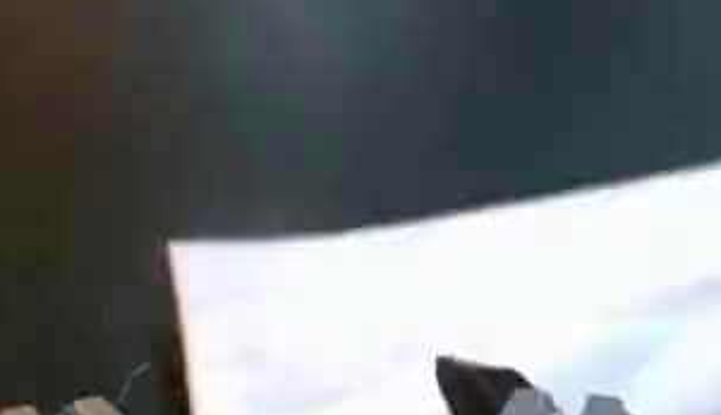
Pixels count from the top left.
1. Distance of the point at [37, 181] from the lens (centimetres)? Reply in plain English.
Along the camera's viewing axis, the point at [37, 181] is 38.9 centimetres out.
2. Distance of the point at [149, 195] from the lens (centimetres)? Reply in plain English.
Along the camera's viewing axis, the point at [149, 195] is 38.4 centimetres out.
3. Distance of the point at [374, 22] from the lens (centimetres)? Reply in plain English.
Along the camera's viewing axis, the point at [374, 22] is 50.9 centimetres out.
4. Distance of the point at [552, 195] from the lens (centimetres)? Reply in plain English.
Along the camera's viewing axis, the point at [552, 195] is 39.2 centimetres out.
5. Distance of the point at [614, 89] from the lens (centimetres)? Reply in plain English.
Along the camera's viewing axis, the point at [614, 89] is 45.8 centimetres out.
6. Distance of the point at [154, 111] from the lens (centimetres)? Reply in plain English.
Along the camera's viewing axis, the point at [154, 111] is 43.6 centimetres out.
